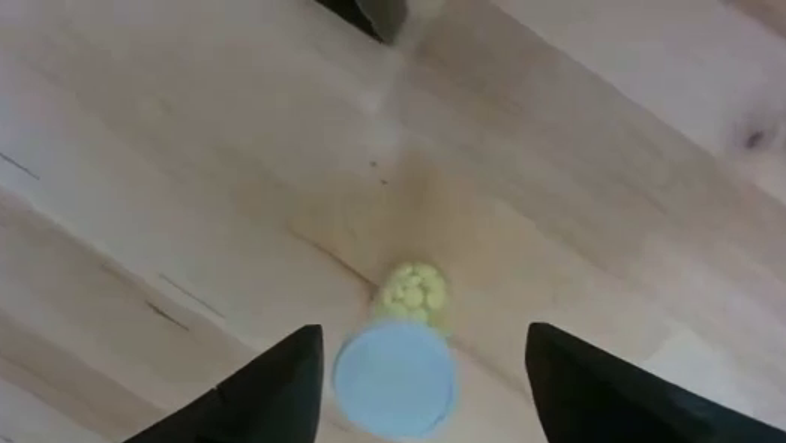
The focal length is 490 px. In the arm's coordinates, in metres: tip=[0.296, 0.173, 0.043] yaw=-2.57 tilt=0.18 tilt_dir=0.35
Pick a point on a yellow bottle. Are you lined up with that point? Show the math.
Yellow bottle: at (401, 361)
Where the gripper would land: (437, 349)
Gap right in the image ≈ -0.008 m
Gap up in the image ≈ 0.000 m
Image right, in the arm's axes = (cos(yaw), sin(yaw)) = (cos(-2.57), sin(-2.57)) = (-0.841, -0.541)
Image up, in the arm's axes = (-sin(yaw), cos(yaw)) = (0.541, -0.841)
Move = gap right · image right + gap up · image up = -0.008 · (-0.841, -0.541) + 0.000 · (0.541, -0.841) = (0.007, 0.004) m
Goal = tip + move = (0.296, 0.173) + (0.007, 0.004) = (0.303, 0.177) m
Distance to move = √(0.007² + 0.004²) = 0.008 m
Lined up (within 0.02 m)? 0.008 < 0.02, so yes
